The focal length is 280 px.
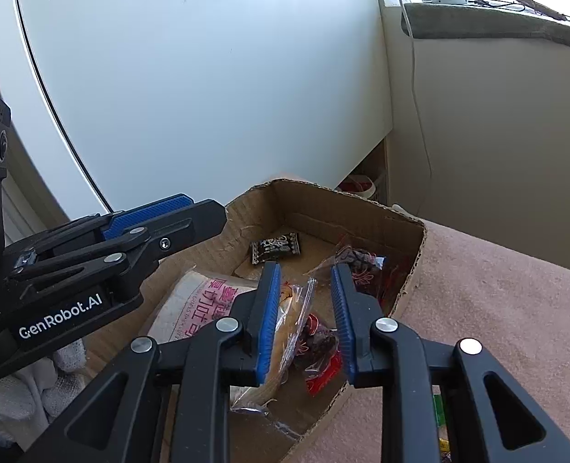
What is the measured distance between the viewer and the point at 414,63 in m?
0.481

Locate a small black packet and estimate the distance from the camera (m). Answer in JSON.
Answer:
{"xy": [276, 247], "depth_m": 0.274}

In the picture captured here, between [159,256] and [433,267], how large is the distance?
0.214 metres

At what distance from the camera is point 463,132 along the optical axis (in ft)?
1.637

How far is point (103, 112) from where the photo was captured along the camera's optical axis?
0.686 feet

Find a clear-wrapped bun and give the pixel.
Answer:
[290, 323]

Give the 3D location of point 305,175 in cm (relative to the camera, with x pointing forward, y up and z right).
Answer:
(46.5, 9.3, 3.4)

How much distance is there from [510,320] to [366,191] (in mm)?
546

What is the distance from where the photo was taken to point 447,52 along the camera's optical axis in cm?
41.4

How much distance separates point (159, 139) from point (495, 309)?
35.2 centimetres

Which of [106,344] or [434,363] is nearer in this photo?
[434,363]

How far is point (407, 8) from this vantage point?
400mm

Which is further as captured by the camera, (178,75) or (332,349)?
(178,75)

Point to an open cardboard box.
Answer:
[411, 259]

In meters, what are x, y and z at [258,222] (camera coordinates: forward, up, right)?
(0.285, 0.009, -0.026)

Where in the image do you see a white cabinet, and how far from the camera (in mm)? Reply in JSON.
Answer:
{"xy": [187, 58], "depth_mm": 248}

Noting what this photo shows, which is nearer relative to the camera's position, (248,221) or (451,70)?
(248,221)

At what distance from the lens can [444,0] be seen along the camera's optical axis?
1.269ft

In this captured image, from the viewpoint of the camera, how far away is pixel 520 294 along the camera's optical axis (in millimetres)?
172

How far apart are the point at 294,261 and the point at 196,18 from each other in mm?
280

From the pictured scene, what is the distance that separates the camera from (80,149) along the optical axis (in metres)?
0.206
